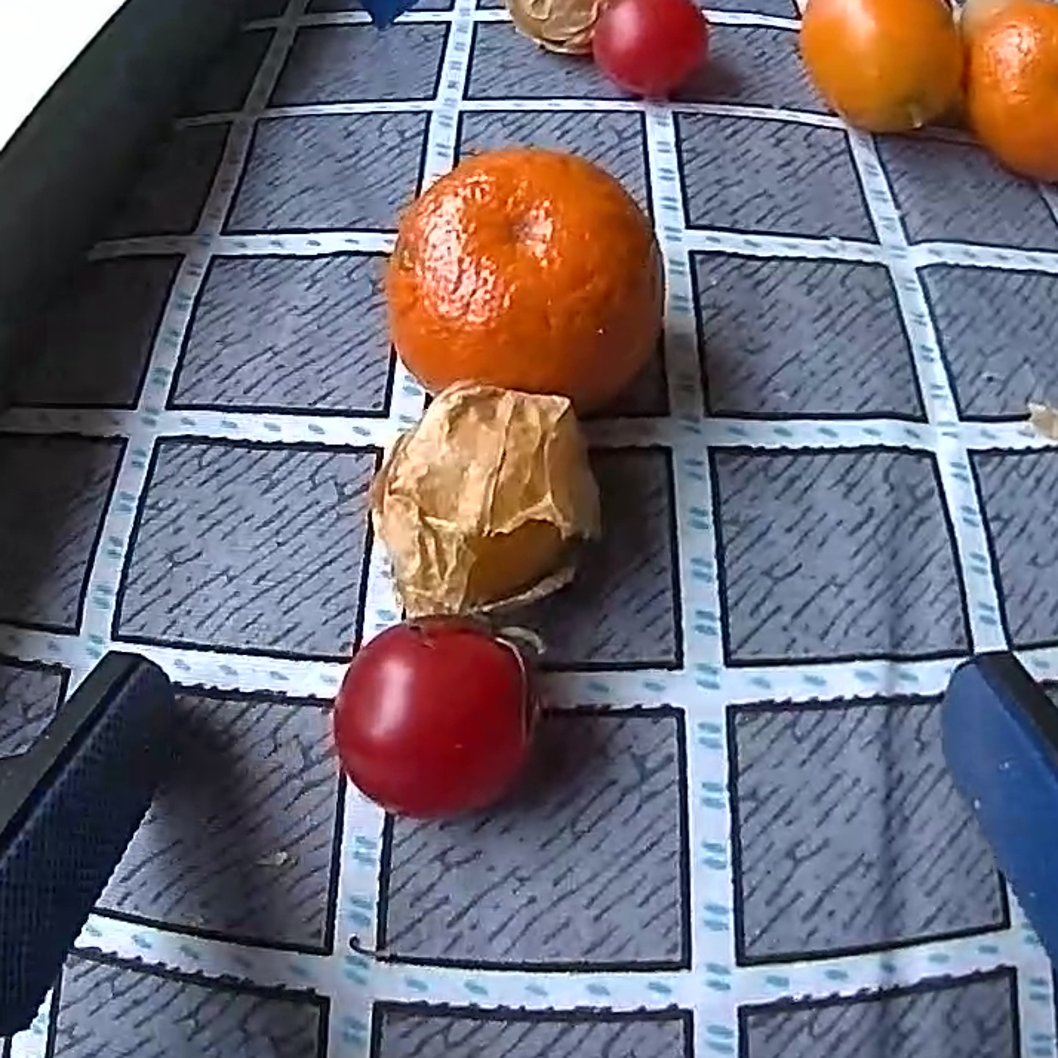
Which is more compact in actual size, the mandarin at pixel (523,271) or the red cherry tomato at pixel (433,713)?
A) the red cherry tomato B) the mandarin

A)

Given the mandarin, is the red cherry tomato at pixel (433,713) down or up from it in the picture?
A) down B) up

A)

